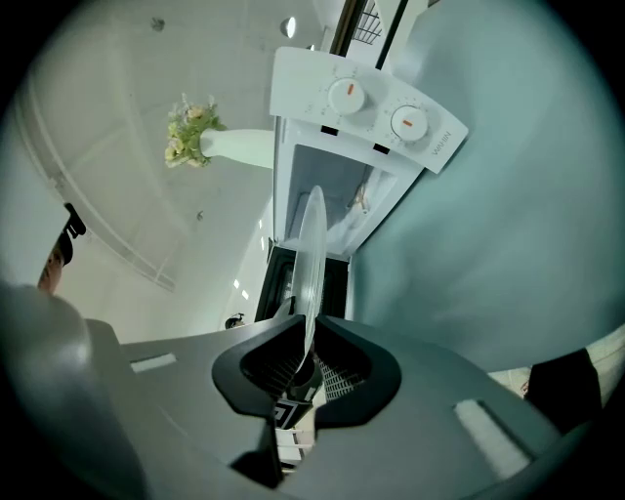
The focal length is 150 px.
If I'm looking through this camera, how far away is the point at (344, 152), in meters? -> About 0.192 meters
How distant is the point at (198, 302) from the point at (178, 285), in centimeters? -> About 56.4 centimeters
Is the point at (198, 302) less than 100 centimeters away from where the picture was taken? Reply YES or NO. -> NO
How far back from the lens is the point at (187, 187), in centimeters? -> About 228.9 centimeters
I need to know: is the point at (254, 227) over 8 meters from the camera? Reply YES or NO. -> NO
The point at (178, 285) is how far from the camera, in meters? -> About 2.364 meters
